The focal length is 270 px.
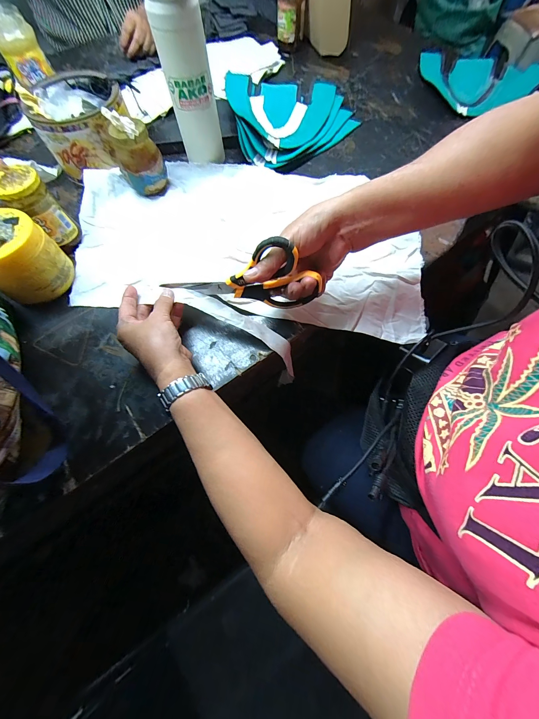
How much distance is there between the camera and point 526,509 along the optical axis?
0.16 meters

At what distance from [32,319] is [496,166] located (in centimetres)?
57.1

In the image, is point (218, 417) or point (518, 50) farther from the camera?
point (518, 50)

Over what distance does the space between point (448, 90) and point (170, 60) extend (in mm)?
550

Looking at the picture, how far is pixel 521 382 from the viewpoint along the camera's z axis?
0.21m

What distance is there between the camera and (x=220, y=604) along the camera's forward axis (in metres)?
0.43

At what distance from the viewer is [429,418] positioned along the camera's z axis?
294 millimetres

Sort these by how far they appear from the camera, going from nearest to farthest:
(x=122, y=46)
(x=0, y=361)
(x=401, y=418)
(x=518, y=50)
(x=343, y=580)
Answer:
(x=343, y=580) → (x=0, y=361) → (x=401, y=418) → (x=122, y=46) → (x=518, y=50)

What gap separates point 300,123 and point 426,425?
56.6 cm

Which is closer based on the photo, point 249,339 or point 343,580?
point 343,580

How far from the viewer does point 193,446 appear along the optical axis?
26.4 cm

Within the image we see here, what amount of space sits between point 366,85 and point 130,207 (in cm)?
57.3

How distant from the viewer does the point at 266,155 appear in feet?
1.58

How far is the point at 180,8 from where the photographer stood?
330 mm

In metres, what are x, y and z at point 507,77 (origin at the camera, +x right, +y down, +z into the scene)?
(0.483, -0.571, 0.553)

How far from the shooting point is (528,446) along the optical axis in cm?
16.4

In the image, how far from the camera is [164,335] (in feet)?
0.96

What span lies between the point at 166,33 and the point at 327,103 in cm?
32.7

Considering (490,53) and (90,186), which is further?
(490,53)

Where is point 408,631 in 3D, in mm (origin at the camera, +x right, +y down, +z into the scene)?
(74, 146, 147)

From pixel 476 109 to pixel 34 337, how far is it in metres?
0.86

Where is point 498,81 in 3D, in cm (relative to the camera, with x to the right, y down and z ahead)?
(45.8, -55.6, 54.6)

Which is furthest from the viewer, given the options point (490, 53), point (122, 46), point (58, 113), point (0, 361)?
point (490, 53)
